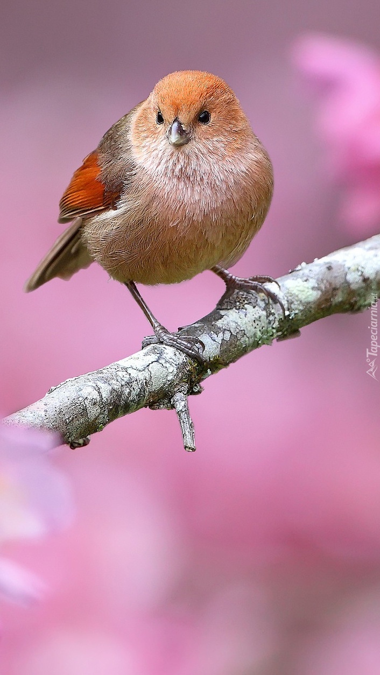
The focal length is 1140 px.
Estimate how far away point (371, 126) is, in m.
0.31
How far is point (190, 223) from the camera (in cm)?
31.0
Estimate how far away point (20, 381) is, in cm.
35.7
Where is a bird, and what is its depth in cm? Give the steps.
Position in the image: (167, 196)
Edges: (29, 291), (238, 100)
Apparent size = √((238 - 29)² + (291 - 100)²) = 283 px
True size ≈ 7.8 cm
Distance from the camera = focal length · true size / apparent size = 1140 · 7.8 / 283 = 31.4 cm
